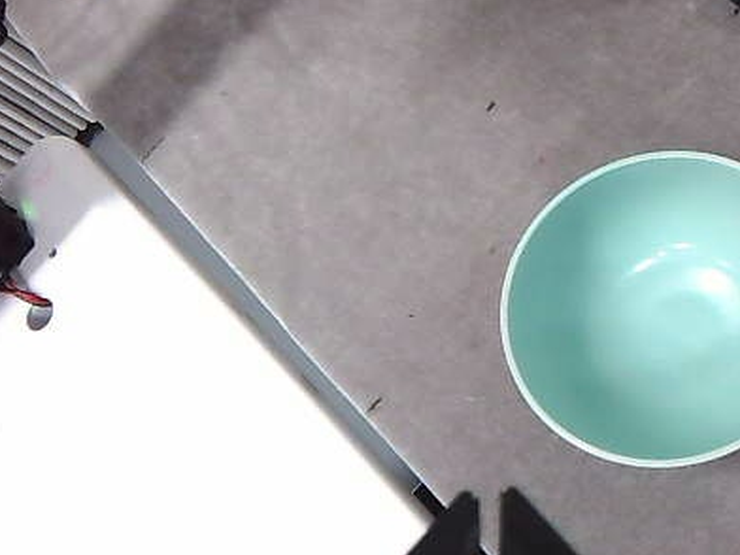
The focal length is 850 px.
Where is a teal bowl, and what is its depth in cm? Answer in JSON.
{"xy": [669, 306], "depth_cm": 36.2}
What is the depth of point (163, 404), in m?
0.444
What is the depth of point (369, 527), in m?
0.383
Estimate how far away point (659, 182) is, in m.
0.338
